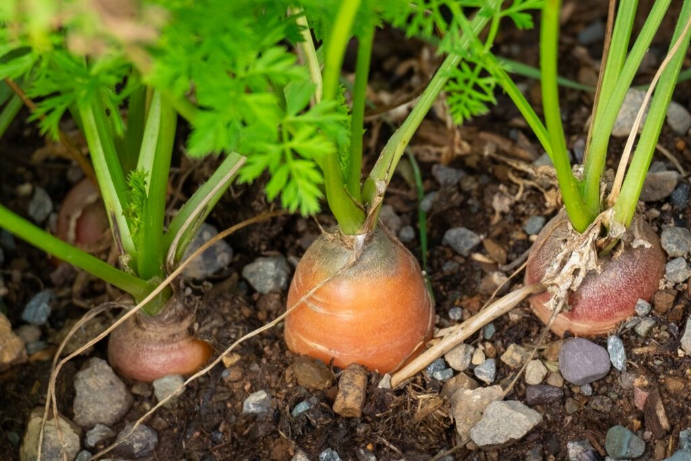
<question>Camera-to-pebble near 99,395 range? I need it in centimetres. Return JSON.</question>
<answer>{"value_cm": 35.3}</answer>
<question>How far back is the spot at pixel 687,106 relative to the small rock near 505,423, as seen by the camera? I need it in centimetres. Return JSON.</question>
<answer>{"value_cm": 7.4}</answer>
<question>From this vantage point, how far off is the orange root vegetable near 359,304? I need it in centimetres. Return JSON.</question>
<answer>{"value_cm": 33.7}</answer>
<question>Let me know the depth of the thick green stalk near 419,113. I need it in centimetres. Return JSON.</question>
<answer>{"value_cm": 32.5}</answer>
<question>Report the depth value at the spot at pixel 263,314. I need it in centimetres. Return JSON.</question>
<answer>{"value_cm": 36.9}</answer>
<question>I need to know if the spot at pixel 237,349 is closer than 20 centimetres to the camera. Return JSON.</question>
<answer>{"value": false}</answer>
